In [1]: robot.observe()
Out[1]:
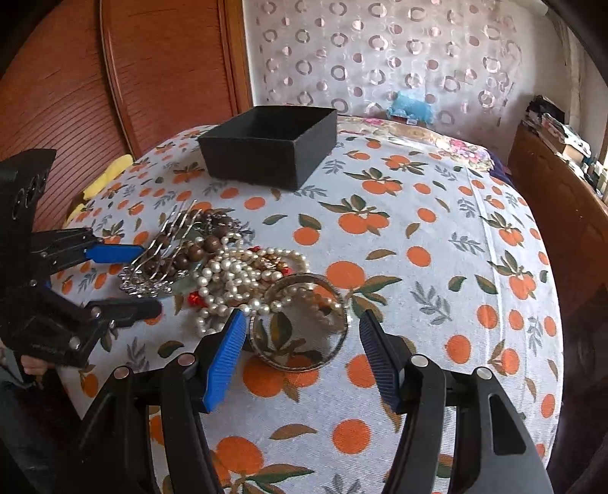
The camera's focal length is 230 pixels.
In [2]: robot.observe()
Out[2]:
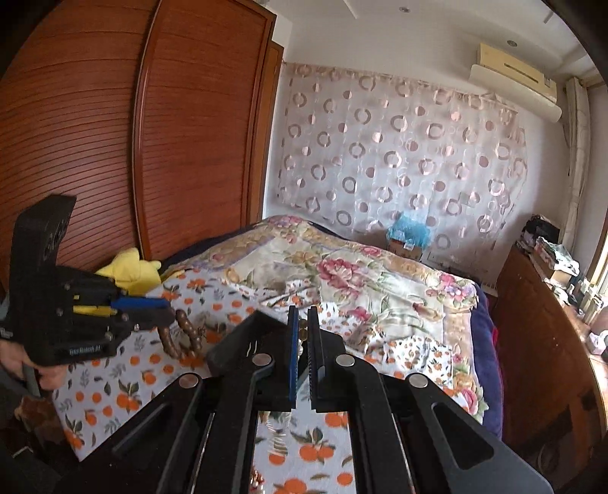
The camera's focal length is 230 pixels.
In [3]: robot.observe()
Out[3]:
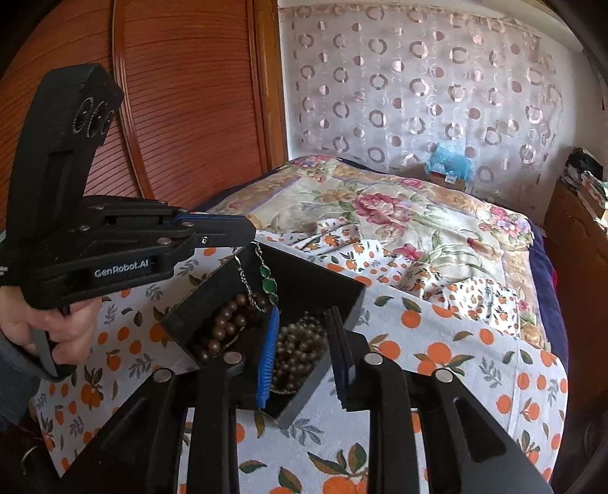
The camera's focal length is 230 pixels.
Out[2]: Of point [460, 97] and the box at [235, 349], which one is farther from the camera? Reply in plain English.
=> Ranking the box at [235, 349] and point [460, 97] by depth, the farther comes out as point [460, 97].
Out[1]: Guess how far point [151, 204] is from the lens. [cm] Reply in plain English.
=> The scene depth at point [151, 204] is 24.6 centimetres.
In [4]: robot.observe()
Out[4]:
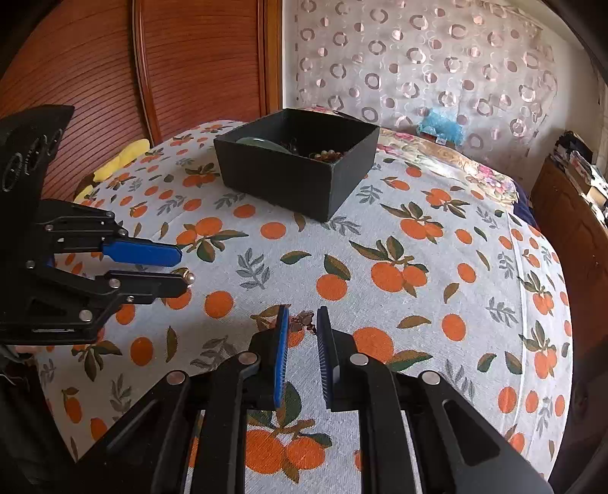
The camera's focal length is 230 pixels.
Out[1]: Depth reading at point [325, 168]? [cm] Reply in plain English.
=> Seen from the camera, point [325, 168] lies at a depth of 26.3 centimetres.
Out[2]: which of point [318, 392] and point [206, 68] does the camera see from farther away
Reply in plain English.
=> Comparing point [206, 68] and point [318, 392], the more distant object is point [206, 68].
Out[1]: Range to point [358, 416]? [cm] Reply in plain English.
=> The estimated depth of point [358, 416] from the camera is 10.4 centimetres.
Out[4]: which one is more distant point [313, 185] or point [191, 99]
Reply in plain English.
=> When point [313, 185] and point [191, 99] are compared by camera distance, the farther is point [191, 99].
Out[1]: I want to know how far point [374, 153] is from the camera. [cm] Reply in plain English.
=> Point [374, 153] sits 28.6 centimetres from the camera.
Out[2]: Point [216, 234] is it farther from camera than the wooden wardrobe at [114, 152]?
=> yes
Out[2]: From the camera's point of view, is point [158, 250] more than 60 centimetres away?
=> yes
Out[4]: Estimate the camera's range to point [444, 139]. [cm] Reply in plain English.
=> The picture puts point [444, 139] at a depth of 136.8 centimetres.
